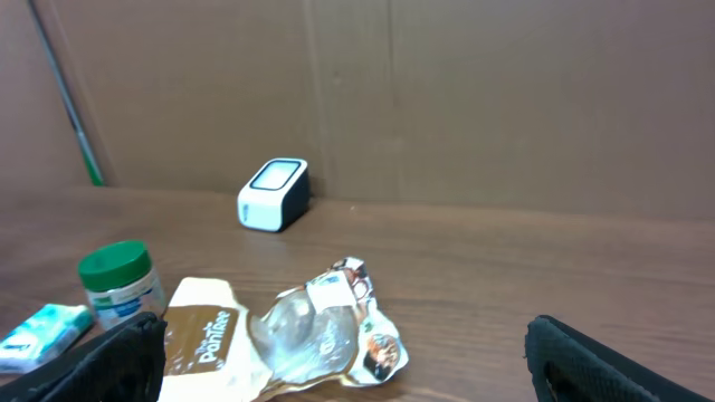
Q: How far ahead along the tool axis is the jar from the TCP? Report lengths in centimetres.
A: 22.7 centimeters
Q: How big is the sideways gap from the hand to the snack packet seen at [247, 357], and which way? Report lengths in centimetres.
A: 9.1 centimeters to the left
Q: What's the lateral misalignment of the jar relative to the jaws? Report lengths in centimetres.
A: 24.2 centimeters to the left
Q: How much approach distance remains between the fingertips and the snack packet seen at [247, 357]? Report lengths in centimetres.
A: 14.7 centimeters
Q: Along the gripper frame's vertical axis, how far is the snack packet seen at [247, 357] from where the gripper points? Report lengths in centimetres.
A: 17.5 centimeters down
